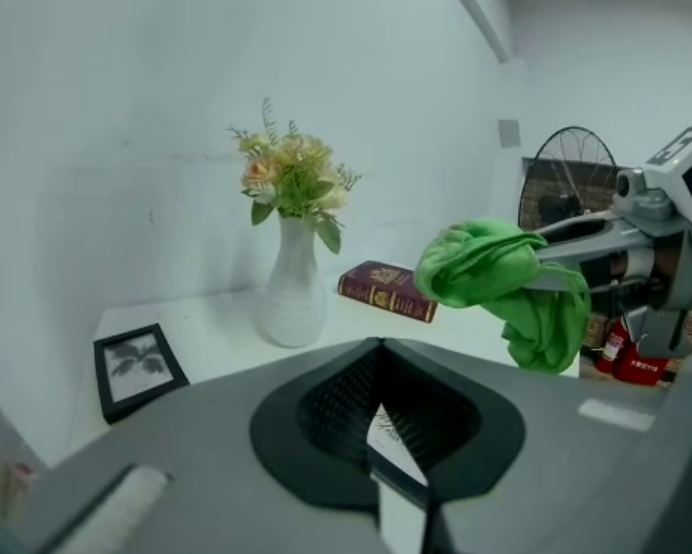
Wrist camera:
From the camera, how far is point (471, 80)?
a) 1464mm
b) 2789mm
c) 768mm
c

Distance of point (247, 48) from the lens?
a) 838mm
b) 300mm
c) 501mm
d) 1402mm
b

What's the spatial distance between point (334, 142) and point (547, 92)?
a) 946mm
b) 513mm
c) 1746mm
c

